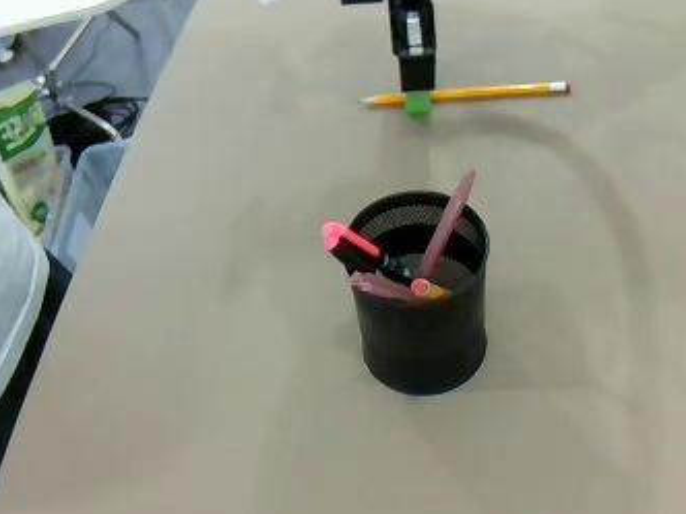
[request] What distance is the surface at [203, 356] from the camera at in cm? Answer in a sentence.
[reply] In camera coordinates, the surface at [203, 356] has a depth of 51.4 cm.
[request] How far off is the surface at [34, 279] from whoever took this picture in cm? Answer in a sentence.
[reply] The surface at [34, 279] has a depth from the camera of 69.8 cm.
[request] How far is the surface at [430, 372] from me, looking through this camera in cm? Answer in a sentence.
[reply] The range from the camera to the surface at [430, 372] is 44.9 cm.
